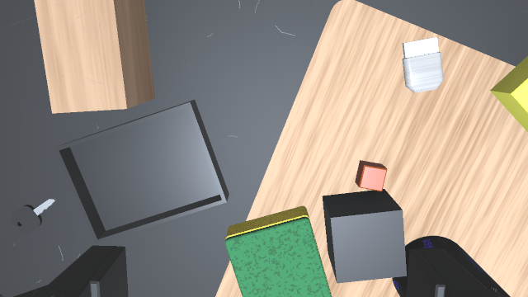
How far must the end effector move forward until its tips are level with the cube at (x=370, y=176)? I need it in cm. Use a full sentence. Along the gripper's pointing direction, the cube at (x=370, y=176) lies ahead of the fingertips by 21.5 cm.
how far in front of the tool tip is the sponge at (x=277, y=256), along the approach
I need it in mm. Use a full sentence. In the pointing direction, the distance still to close between the jaws and the sponge at (x=277, y=256) is 202 mm.
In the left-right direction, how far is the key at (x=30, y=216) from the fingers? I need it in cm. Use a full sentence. The left/right displacement of the key at (x=30, y=216) relative to the tool tip is 20.2 cm left.
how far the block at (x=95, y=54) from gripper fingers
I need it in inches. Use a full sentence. The gap between the jaw tips and the block at (x=95, y=54) is about 8.1 in.
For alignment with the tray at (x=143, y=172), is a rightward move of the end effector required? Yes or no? No
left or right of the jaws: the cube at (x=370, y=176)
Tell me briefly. Measured against the claw, the cube at (x=370, y=176) lies right.
